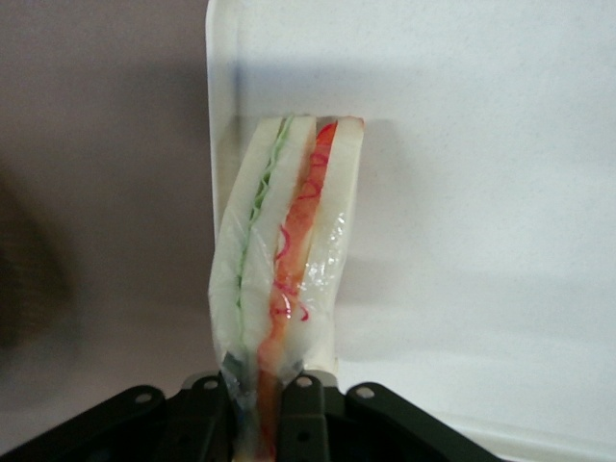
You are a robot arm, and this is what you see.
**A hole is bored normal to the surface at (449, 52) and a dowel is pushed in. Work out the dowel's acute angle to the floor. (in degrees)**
approx. 89°

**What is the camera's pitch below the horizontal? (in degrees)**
approx. 63°

